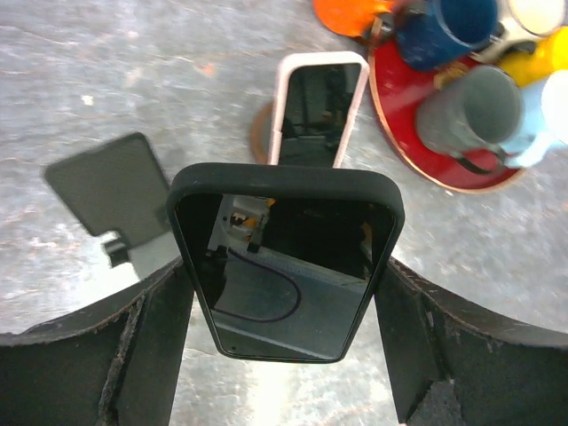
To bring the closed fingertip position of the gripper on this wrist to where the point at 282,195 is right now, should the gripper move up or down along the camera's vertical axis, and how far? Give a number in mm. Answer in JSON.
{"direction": "up", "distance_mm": 24}

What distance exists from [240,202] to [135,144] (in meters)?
0.163

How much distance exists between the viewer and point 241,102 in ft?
1.293

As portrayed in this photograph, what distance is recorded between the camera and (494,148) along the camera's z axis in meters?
0.397

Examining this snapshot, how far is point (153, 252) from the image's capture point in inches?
14.02

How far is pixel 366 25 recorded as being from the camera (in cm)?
39.6

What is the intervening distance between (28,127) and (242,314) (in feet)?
1.037

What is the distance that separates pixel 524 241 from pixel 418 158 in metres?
0.225

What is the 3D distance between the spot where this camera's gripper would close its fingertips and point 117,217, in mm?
168

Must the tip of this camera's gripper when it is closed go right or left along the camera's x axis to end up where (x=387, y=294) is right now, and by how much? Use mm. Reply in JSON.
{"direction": "right", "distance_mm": 36}

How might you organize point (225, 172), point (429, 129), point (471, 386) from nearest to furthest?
point (471, 386) → point (225, 172) → point (429, 129)

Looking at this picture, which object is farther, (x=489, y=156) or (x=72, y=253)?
(x=489, y=156)

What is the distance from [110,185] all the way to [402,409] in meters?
0.223

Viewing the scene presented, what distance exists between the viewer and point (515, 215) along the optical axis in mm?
513

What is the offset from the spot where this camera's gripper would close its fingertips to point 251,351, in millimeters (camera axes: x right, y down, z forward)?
(-19, 56, 39)

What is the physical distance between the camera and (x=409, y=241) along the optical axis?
45.7cm

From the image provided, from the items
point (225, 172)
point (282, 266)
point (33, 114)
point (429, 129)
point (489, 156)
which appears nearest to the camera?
point (225, 172)

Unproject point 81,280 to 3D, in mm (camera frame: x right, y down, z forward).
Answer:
(-207, 65, 343)

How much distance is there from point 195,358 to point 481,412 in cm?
35.7

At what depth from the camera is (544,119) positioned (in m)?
0.379

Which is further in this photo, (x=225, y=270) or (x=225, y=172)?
(x=225, y=270)

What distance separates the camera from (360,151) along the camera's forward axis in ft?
1.442

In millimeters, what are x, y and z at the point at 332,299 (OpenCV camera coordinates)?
(18, 35, 144)

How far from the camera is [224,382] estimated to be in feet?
1.259

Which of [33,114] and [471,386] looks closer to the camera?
[471,386]

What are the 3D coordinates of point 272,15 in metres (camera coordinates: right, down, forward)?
(-0.020, -0.234, 0.406)

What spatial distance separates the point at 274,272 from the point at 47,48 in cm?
36.1
